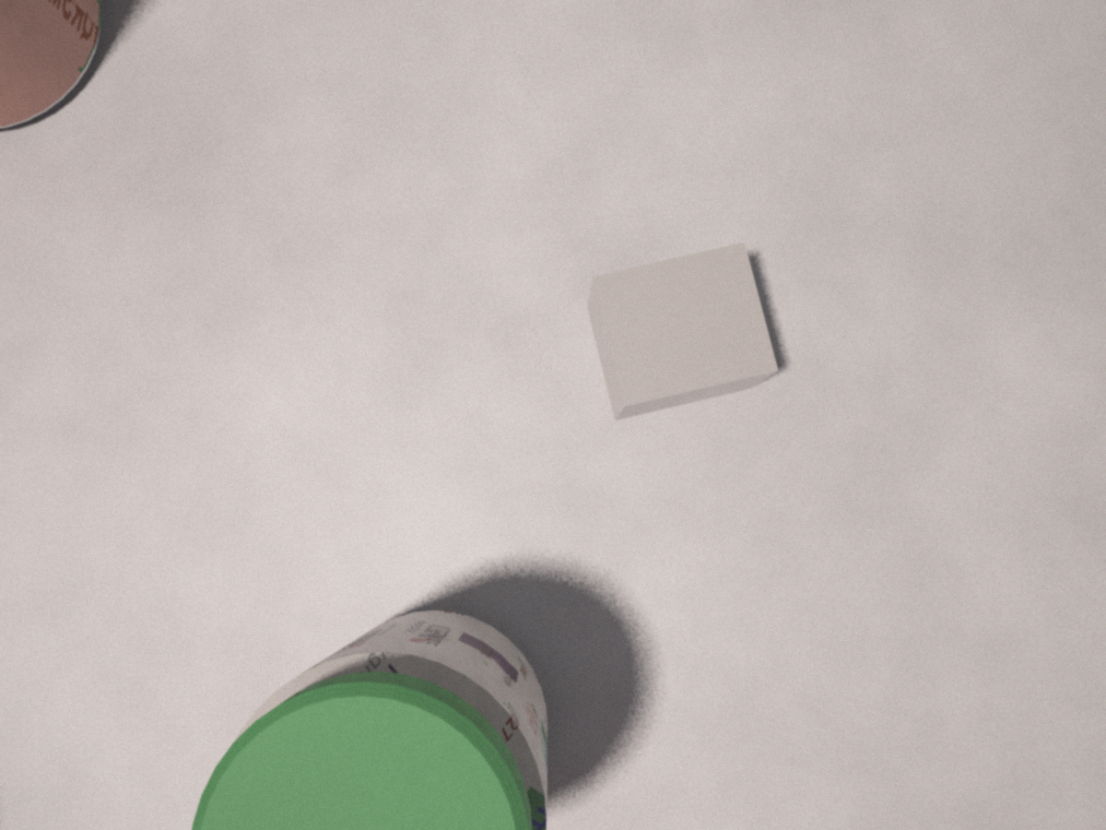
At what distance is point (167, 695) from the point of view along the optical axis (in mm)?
265

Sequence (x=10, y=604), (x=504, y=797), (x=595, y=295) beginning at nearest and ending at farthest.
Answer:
(x=504, y=797), (x=595, y=295), (x=10, y=604)

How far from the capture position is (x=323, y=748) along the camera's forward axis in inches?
6.27

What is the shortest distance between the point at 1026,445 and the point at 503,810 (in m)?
0.189

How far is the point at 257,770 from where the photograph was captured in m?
0.159

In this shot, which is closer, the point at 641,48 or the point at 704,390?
the point at 704,390

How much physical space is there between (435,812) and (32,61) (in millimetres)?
221

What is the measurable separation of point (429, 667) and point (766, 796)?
12.8 cm

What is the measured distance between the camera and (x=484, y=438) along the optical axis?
0.273 m

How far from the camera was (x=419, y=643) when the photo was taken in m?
0.197

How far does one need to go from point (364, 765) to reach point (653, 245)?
0.170 meters

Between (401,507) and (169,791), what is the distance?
9.7 centimetres

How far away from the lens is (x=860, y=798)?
0.263 m

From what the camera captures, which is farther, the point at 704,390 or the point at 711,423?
the point at 711,423

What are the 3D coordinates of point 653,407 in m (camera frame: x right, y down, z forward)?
(0.026, -0.002, 0.259)

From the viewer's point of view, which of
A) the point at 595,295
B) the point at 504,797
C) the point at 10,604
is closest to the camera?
the point at 504,797

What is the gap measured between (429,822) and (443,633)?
0.206 feet

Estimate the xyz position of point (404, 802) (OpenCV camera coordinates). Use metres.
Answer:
(-0.024, 0.063, 0.158)

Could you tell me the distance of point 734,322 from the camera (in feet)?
0.793

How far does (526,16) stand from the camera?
28.6cm

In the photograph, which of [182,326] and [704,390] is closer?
[704,390]

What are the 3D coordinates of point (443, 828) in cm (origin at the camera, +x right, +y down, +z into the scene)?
(-1.8, 6.7, 15.8)

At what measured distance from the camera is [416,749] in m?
0.159
